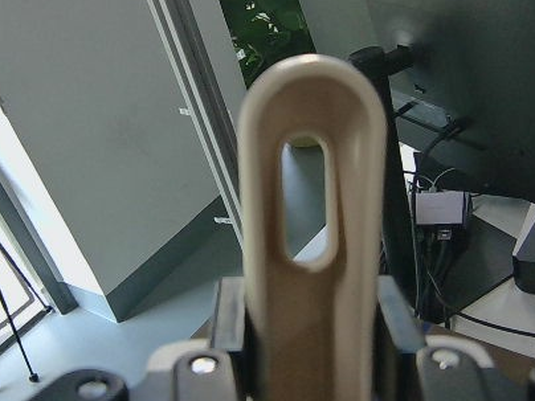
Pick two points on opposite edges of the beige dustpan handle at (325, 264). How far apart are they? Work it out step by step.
Physical size ≈ 2.9 cm
Endpoints: (244, 264), (378, 264)
Size in the image = 378 - 244 = 134 px
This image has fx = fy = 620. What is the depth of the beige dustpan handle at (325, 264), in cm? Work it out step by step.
Distance = focal length · physical size / size in the image = 620 · 2.9 / 134 = 13.4 cm
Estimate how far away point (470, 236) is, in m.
0.855
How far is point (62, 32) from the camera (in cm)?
171.9
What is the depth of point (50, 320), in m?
2.145
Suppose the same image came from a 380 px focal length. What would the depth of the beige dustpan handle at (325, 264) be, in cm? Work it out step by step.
Distance = focal length · physical size / size in the image = 380 · 2.9 / 134 = 8.2 cm
